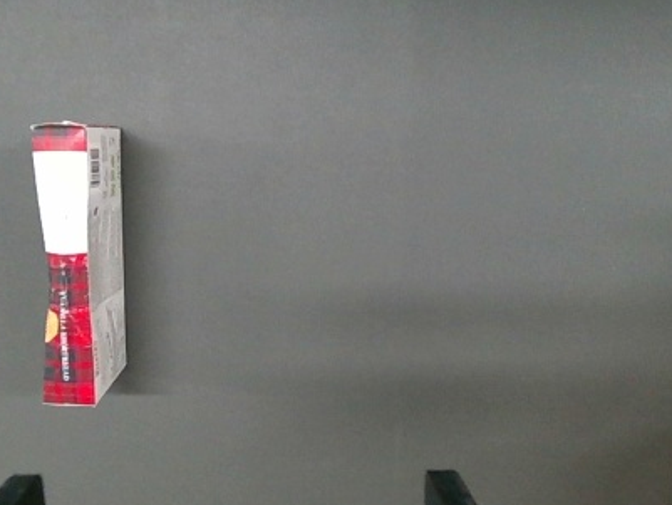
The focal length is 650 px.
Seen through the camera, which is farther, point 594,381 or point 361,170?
point 594,381

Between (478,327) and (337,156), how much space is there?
19.1cm

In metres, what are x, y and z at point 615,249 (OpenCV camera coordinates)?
(0.235, -0.002, 0.572)

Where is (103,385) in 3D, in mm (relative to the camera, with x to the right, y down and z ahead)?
(-178, 101, 481)

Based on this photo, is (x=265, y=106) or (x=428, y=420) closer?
(x=265, y=106)

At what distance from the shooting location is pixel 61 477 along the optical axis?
0.566 m

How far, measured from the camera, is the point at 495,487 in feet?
1.980

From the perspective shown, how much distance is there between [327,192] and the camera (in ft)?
1.780

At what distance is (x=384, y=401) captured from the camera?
57.8 cm

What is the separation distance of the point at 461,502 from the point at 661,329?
1.739 feet

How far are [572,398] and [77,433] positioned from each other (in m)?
0.441

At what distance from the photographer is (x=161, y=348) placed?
1.809 feet

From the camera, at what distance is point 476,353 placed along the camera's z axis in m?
0.577

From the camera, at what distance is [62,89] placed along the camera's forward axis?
50.6 cm

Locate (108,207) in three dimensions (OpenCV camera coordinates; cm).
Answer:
(-17.3, -3.4, 48.1)

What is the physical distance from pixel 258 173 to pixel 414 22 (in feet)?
0.563

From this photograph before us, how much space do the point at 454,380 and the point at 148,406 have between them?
0.891 feet

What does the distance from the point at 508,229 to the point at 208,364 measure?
0.920 ft

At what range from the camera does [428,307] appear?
0.566m

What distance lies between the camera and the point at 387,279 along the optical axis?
559 millimetres
